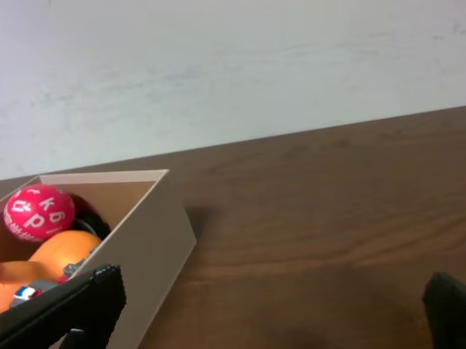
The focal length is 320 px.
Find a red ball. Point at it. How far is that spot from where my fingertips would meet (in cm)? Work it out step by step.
Where the fingertips would meet: pixel (270, 294), depth ≈ 9.5 cm
Red ball: pixel (40, 212), depth ≈ 33.6 cm
Forward = object depth − fingertip depth = 33.6 − 9.5 = 24.1 cm
Right of the fingertips ≈ -24.4 cm
Down from the fingertips ≈ 0.3 cm
Total distance = √(forward² + right² + down²) = √(24.1² + (-24.4)² + 0.3²) = 34.3 cm
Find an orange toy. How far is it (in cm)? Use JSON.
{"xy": [66, 248], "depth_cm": 32.2}
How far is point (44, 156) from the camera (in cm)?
64.6
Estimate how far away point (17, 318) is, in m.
0.07
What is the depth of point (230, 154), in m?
0.58
